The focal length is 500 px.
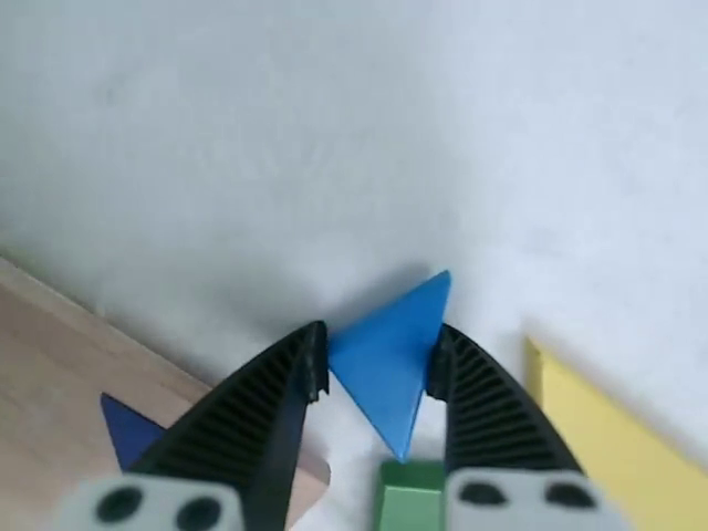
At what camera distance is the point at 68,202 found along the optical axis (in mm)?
101

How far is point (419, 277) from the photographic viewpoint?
0.108 m

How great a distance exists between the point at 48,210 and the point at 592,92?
110 mm

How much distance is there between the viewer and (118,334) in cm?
10.7

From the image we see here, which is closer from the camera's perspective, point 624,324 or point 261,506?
point 261,506

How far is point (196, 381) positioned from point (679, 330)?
11.0 centimetres

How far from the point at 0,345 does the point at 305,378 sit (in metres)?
0.068

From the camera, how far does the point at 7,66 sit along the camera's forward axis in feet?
0.301

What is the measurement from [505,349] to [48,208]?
0.102m

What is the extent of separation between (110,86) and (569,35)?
0.086m

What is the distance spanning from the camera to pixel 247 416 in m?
0.092

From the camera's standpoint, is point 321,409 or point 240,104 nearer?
point 240,104

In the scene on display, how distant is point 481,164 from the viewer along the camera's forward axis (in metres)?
0.100

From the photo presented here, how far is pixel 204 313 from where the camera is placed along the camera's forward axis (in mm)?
110

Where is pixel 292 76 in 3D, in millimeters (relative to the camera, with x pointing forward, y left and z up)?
(94, 14, 35)

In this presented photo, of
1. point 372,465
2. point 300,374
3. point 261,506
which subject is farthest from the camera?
point 372,465

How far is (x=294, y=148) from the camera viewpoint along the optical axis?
9.8 cm

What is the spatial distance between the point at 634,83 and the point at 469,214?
0.128ft

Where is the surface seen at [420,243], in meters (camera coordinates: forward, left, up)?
(0.106, -0.012, 0.005)

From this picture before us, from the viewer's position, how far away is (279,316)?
11.0 centimetres

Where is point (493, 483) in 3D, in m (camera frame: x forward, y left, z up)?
(0.075, -0.019, -0.033)

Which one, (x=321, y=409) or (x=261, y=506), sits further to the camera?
(x=321, y=409)

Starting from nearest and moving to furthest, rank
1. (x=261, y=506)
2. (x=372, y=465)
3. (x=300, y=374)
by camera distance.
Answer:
(x=261, y=506), (x=300, y=374), (x=372, y=465)
